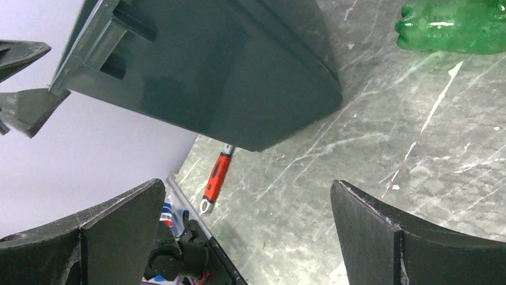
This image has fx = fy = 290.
Does aligning the hand with the green bottle involve moving right?
[a] No [b] Yes
[b]

Looking at this photo, what's the depth of the green bottle?
[a] 12 inches [b] 20 inches [c] 33 inches [d] 7 inches
[a]

